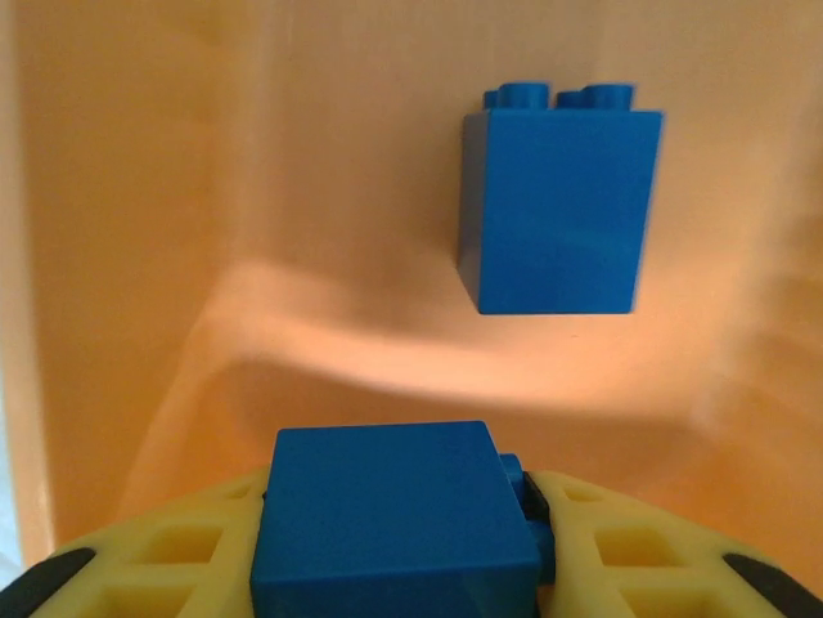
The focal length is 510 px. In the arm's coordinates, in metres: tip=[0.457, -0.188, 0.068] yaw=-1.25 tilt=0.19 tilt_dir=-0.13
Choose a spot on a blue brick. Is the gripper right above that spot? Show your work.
Blue brick: at (392, 516)
Going straight down, the gripper lands at: (392, 390)
Gap right in the picture ≈ -0.004 m
Gap up in the picture ≈ 0.013 m, after correcting for the viewing angle (in raw pixels, the point is below the landing spot)
Picture right, in the arm's axes = (cos(yaw), sin(yaw)) = (cos(-1.25), sin(-1.25)) = (0.315, -0.949)
Picture up, in the arm's axes = (-sin(yaw), cos(yaw)) = (0.949, 0.315)
Move = gap right × picture right + gap up × picture up = -0.004 × (0.315, -0.949) + 0.013 × (0.949, 0.315) = (0.011, 0.008) m
Goal = tip + move = (0.457, -0.188) + (0.011, 0.008) = (0.468, -0.180) m
Length of the move = √(0.011² + 0.008²) = 0.014 m
Lined up (within 0.02 m)? 0.014 < 0.02, so yes
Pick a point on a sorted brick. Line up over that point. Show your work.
Sorted brick: at (560, 213)
Going straight down, the gripper lands at: (392, 390)
Gap right in the picture ≈ 0.029 m
Gap up in the picture ≈ 0.052 m
Picture right, in the arm's axes = (cos(yaw), sin(yaw)) = (cos(-1.25), sin(-1.25)) = (0.315, -0.949)
Picture up, in the arm's axes = (-sin(yaw), cos(yaw)) = (0.949, 0.315)
Move = gap right × picture right + gap up × picture up = 0.029 × (0.315, -0.949) + 0.052 × (0.949, 0.315) = (0.058, -0.011) m
Goal = tip + move = (0.457, -0.188) + (0.058, -0.011) = (0.515, -0.199) m
Length of the move = √(0.058² + (-0.011)²) = 0.059 m
Lined up to begin with (within 0.02 m)? 0.059 ≥ 0.02, so no
